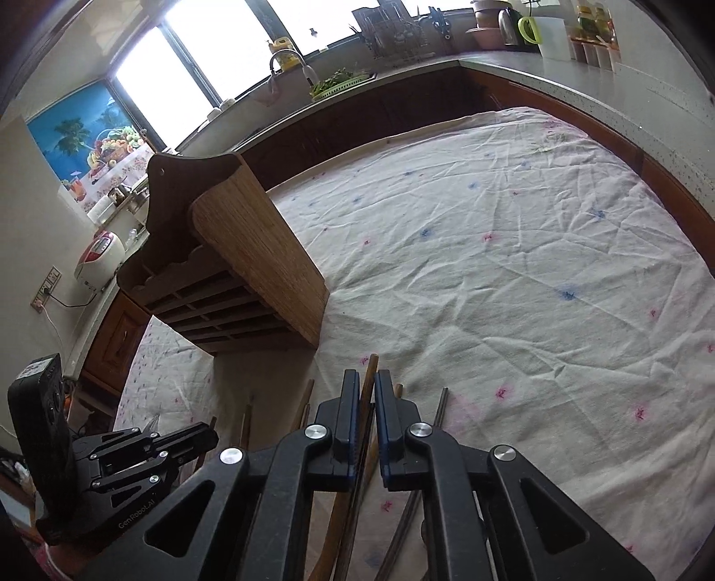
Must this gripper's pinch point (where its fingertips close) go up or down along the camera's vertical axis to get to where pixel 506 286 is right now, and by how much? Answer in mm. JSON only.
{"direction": "up", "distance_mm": 50}

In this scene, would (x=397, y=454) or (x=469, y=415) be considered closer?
(x=397, y=454)

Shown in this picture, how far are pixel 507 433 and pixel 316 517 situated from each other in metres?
0.123

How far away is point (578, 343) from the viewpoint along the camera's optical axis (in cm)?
12.7

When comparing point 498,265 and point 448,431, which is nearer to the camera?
point 448,431

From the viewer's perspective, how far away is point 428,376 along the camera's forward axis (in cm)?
16.1

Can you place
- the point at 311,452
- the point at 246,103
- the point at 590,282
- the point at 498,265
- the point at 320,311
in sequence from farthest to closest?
the point at 246,103 → the point at 320,311 → the point at 498,265 → the point at 590,282 → the point at 311,452

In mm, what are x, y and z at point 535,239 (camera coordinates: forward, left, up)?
(181, -135, 52)

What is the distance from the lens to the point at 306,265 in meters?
0.216

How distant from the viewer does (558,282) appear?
0.154 metres

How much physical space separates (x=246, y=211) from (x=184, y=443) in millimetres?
166

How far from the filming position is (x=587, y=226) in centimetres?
16.3

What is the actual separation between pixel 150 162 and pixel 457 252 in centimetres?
26.2

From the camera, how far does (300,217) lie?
35.1 cm

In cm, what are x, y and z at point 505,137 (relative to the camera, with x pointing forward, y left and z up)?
(28.3, -19.1, 22.7)

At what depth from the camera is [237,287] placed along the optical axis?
0.159 metres

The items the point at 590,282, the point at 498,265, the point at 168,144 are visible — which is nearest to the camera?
the point at 590,282

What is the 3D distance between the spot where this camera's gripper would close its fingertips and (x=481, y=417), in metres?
0.068

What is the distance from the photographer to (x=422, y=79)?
30.50 inches

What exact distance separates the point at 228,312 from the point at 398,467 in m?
0.164

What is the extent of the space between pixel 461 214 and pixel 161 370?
410 mm

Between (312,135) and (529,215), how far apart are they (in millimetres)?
1112

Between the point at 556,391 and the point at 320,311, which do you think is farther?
the point at 320,311

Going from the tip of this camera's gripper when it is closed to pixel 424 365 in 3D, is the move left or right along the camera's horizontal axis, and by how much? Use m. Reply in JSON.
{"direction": "right", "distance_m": 0.037}

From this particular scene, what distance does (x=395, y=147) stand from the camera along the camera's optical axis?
372 mm

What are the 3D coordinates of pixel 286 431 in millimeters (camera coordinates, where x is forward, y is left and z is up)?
(177, 55, -89)

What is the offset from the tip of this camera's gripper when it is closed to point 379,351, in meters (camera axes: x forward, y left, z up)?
(0.056, -0.010, 0.006)
